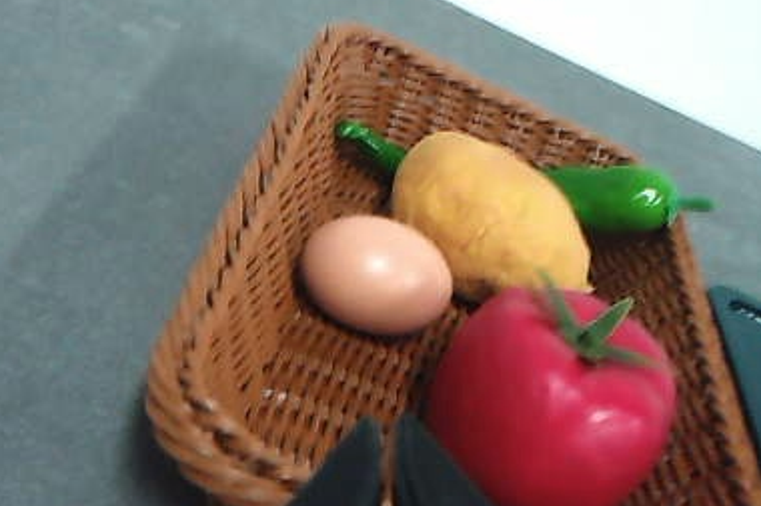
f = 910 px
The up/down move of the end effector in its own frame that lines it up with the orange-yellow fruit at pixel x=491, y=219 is 2.1 inches down.
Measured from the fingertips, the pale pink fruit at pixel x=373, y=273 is 8.2 inches away.
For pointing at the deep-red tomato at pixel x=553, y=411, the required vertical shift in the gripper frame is down.
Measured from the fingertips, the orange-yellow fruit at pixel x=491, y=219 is 9.7 inches away.
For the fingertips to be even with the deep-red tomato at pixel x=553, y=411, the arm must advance 5.1 inches.
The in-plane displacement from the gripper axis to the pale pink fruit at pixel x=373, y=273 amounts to 0.2 inches left and 2.4 inches down.
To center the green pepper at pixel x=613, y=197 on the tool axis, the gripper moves 4.1 inches right and 2.5 inches down.
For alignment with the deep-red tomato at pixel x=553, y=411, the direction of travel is right.
